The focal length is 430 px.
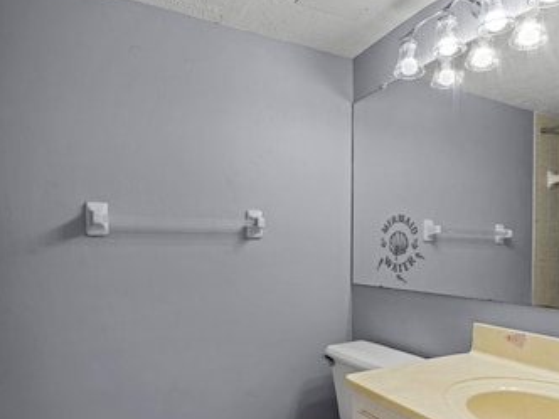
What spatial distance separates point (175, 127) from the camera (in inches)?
75.3

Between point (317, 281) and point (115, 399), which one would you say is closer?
point (115, 399)

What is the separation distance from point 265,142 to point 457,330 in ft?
3.86

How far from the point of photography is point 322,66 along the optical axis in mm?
2205

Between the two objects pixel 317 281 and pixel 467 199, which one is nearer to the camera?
pixel 467 199

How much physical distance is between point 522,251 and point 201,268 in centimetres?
127

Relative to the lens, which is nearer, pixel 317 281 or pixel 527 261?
pixel 527 261

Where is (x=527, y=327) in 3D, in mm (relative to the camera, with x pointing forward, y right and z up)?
(1255, 809, -381)

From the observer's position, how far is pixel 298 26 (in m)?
2.00

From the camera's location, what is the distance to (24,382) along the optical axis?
1637 mm

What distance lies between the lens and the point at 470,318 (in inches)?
58.5

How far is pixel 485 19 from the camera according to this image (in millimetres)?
1383

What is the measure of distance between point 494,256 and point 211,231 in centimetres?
116

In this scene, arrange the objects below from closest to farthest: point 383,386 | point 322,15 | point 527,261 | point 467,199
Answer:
1. point 383,386
2. point 527,261
3. point 467,199
4. point 322,15

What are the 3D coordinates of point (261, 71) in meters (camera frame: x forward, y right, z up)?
(2.08, -0.06, 0.62)

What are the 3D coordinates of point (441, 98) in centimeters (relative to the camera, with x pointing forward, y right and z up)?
(171, 67, 44)

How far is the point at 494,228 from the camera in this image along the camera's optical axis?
1.44 metres

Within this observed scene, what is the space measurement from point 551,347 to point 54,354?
5.61 ft

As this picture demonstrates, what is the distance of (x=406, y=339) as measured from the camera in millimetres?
1793

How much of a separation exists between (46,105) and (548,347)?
1896 mm

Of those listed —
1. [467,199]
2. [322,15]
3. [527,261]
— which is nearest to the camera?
[527,261]

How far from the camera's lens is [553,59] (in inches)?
49.9

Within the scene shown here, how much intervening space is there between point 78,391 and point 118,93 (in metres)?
1.16
